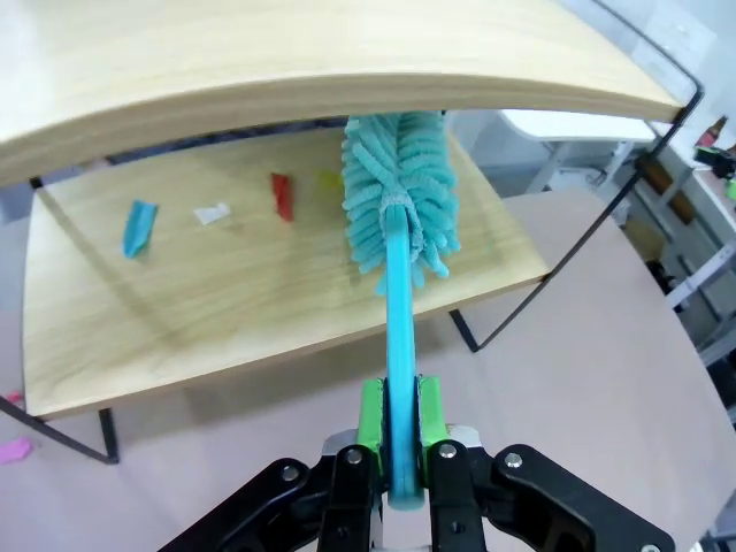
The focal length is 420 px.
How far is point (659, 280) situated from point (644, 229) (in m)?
0.354

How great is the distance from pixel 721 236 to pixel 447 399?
11.169ft

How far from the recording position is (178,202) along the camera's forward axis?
290mm

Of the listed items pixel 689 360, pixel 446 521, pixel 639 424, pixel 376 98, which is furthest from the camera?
pixel 689 360

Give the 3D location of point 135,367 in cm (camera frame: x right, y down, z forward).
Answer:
(-14.2, 5.0, 21.9)

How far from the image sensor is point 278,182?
316 millimetres

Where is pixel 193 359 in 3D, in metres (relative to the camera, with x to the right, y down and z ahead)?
(-0.107, 0.045, 0.231)

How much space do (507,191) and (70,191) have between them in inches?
74.45

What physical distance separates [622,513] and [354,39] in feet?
0.489

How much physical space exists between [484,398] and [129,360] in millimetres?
352

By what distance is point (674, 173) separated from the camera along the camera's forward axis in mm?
2646

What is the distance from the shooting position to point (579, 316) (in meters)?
0.525

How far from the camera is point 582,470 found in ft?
1.331

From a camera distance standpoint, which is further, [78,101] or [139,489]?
[139,489]

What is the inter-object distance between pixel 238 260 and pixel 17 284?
15.12 inches

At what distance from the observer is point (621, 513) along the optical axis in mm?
72

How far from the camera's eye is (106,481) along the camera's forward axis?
303mm

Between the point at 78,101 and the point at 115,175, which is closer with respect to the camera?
the point at 78,101

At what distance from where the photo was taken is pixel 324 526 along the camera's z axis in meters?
0.083

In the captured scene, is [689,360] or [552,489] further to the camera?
[689,360]

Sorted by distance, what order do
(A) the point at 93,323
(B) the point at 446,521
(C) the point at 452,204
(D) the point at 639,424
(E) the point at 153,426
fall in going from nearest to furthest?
(B) the point at 446,521 → (C) the point at 452,204 → (A) the point at 93,323 → (E) the point at 153,426 → (D) the point at 639,424

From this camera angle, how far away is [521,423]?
1.395ft

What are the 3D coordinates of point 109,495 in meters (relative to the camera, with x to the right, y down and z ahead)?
(-0.244, 0.196, 0.297)
